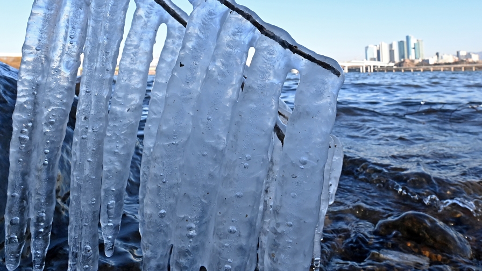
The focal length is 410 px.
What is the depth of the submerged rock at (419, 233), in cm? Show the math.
Opposite edges: (377, 224), (471, 250)
Actual size ≈ 17.8 cm
Size in pixels = √((471 − 377)² + (250 − 224)²) = 98 px
Depth = focal length × actual size ÷ size in pixels = 410 × 17.8 ÷ 98 = 74.5 cm
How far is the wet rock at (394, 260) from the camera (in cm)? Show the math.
Opposite edges: (369, 255), (429, 265)
Actual size ≈ 9.8 cm
Size in pixels = √((429 − 369)² + (265 − 255)²) = 61 px
Depth = focal length × actual size ÷ size in pixels = 410 × 9.8 ÷ 61 = 65.9 cm
